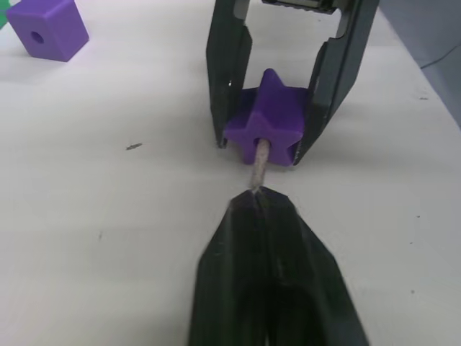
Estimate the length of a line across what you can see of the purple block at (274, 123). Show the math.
True size ≈ 2.8 cm
Endpoints: (240, 107), (302, 136)
Size in pixels = √((302 - 240)² + (136 - 107)²) = 68 px
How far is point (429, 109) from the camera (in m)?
0.154
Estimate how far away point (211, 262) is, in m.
0.065
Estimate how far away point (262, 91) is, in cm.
10.9
